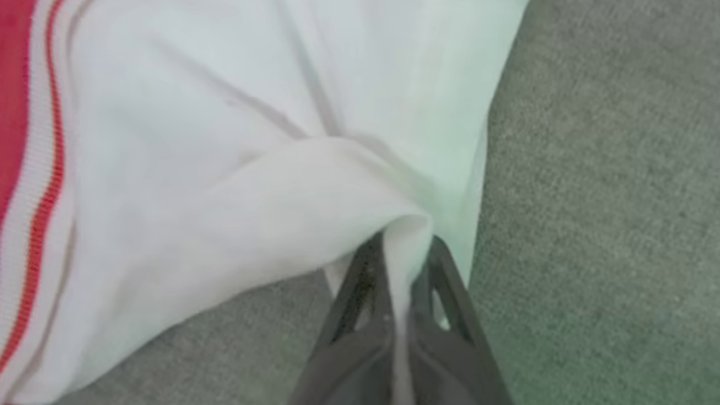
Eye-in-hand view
I want to know how far pixel (85,85) is from the camera. Answer in a sentence.
Its depth is about 4.5 in.

Distance of pixel (590,27) from camera < 11 in? True or false?
true

Estimate the distance from the camera to pixel (84,33). Tell me briefly.
About 4.5 in.

Estimate the distance from the camera to pixel (92,43). Tell me briefly.
4.5 in.

How far are pixel (92,43) and pixel (45,111) from each other? Answer in a sentence.
It comes to 0.6 in.

Please compute the straight-line distance between pixel (57,212) and pixel (81,9). Tell me briefly.
Somewhere around 1.5 in.

Q: distance between pixel (590,27) and pixel (85,85)? Tell me briefly.
About 3.9 in apart.

What's the distance to pixel (57,212) from the camera position? Tell me briefly.
About 4.6 in from the camera.

